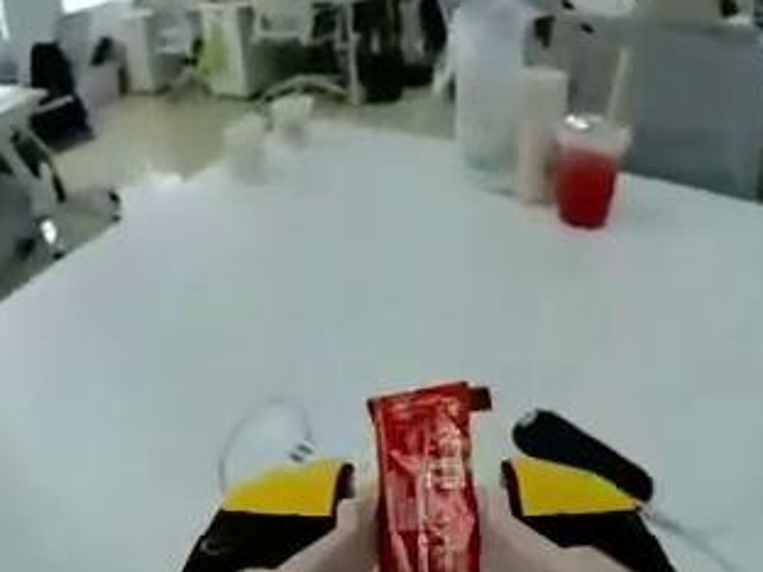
Should someone behind the camera, looking the same way, grab the red drink cup with their left or right hand to avoid reaching across their body?
right

If the camera had to face the red drink cup squarely, which way would it rotate, left or right?
right

